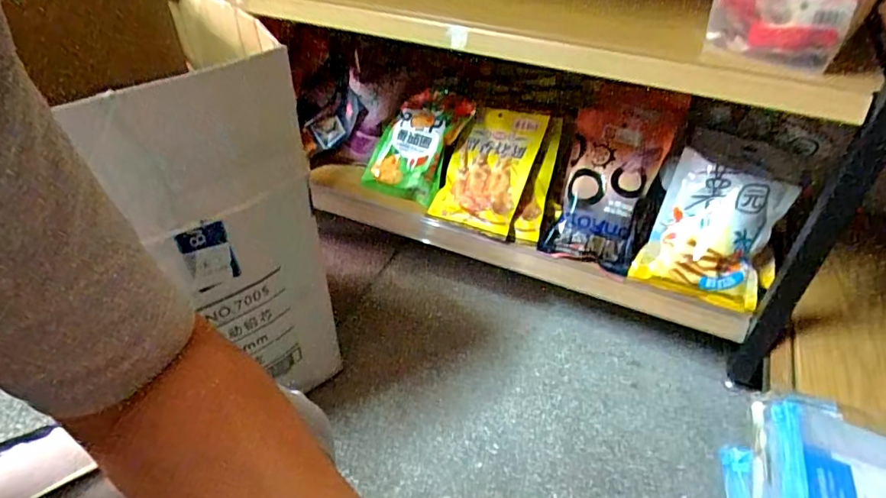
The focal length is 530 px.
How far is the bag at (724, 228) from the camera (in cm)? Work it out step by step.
Opposite edges: (750, 164), (698, 298)
Physical span ≈ 20.9 cm
Apparent span = √((750 - 698)² + (298 - 164)²) = 144 px
Depth = focal length · physical span / apparent span = 530 · 20.9 / 144 = 76.9 cm
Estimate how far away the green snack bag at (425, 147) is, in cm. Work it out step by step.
Opposite edges: (446, 89), (395, 195)
Physical span ≈ 20.5 cm
Apparent span = √((446 - 395)² + (195 - 89)²) = 118 px
Depth = focal length · physical span / apparent span = 530 · 20.5 / 118 = 92.1 cm
